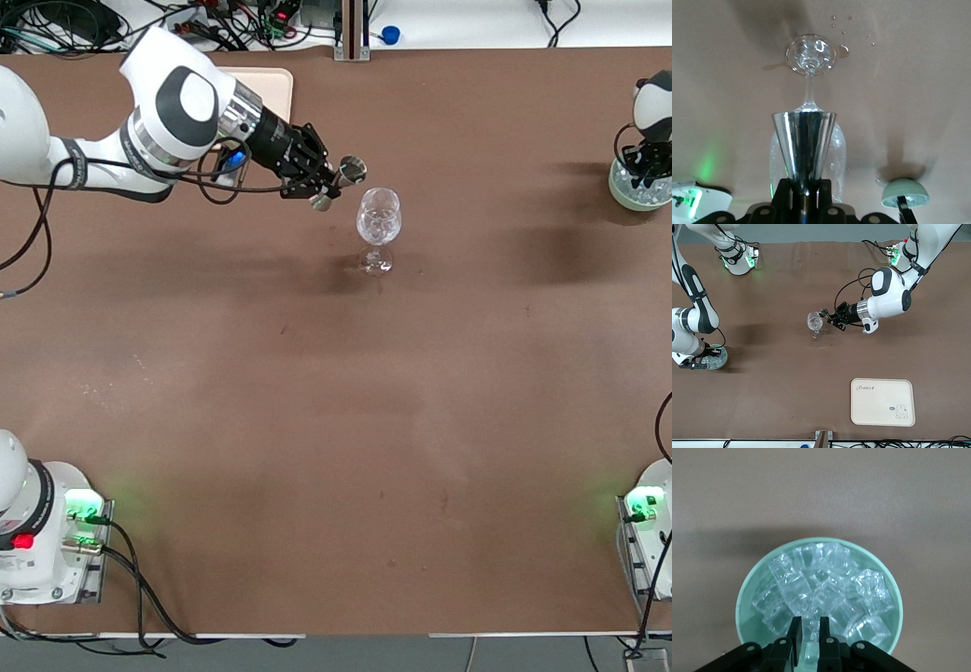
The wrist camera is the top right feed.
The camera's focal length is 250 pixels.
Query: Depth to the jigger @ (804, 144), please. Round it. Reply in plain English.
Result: The distance from the camera to the jigger @ (804, 144) comes out to 14 cm.
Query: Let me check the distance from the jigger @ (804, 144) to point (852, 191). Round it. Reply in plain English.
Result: The estimated distance from point (852, 191) to the jigger @ (804, 144) is 69 cm.
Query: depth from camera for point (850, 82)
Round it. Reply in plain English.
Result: In this image, the depth of point (850, 82) is roughly 38 cm.
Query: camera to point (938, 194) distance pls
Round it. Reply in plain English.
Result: By my estimate, point (938, 194) is 82 cm from the camera.
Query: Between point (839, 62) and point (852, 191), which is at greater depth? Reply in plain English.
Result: Measured from the camera, the farther of point (839, 62) and point (852, 191) is point (852, 191).
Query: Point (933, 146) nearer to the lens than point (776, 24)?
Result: No.
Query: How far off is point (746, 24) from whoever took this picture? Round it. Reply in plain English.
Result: The depth at point (746, 24) is 29 cm.
